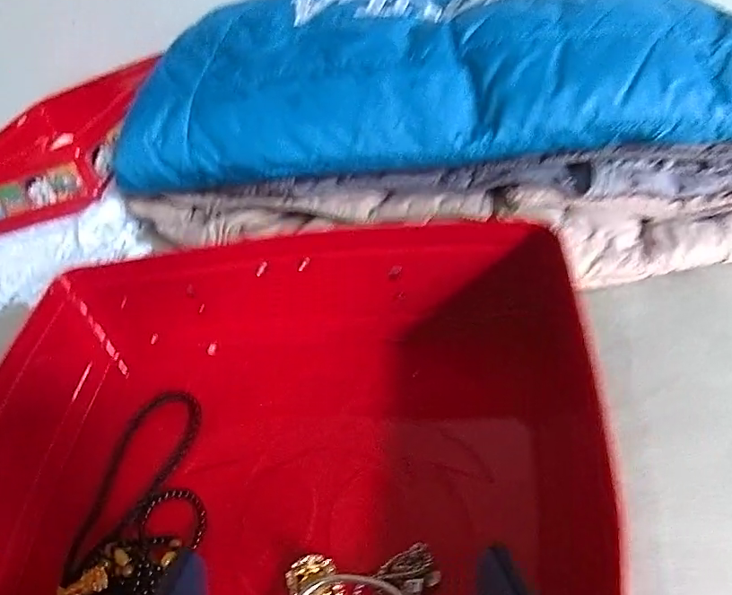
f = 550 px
Which one is closer to the lens, the point at [419, 13] or the point at [268, 525], in this image? Answer in a sentence.

Comparing how far the point at [419, 13] and the point at [268, 525] are from the camera, the nearer is the point at [268, 525].

At what distance from the camera does the point at [335, 429] appear? Answer in a sentence.

The distance between the lens and the point at [335, 429] is 9.5 inches.

Taking the point at [333, 422] as the reference, how far behind it is the point at [549, 154] in depth? Answer in a sentence.

The front-to-back separation from the point at [333, 422] back to the point at [549, 154] is 1.9 inches.

